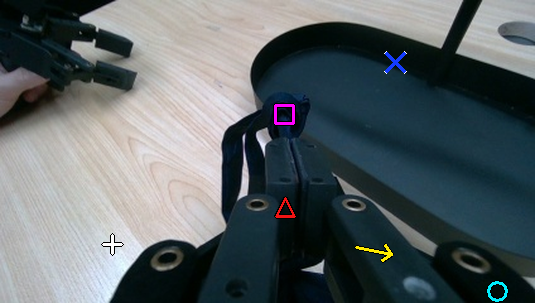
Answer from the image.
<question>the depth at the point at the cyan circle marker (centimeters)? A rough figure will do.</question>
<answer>5 centimetres</answer>
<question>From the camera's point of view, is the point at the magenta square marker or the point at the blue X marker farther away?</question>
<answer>The point at the blue X marker</answer>
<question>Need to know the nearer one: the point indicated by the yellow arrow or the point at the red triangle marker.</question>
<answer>The point indicated by the yellow arrow</answer>
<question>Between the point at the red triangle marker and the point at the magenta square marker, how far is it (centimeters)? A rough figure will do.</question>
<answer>6 centimetres</answer>
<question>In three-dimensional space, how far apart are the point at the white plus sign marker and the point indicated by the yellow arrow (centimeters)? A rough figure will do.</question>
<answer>21 centimetres</answer>
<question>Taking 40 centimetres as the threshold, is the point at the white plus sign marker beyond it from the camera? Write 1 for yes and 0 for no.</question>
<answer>0</answer>
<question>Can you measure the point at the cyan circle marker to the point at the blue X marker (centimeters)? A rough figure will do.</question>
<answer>28 centimetres</answer>
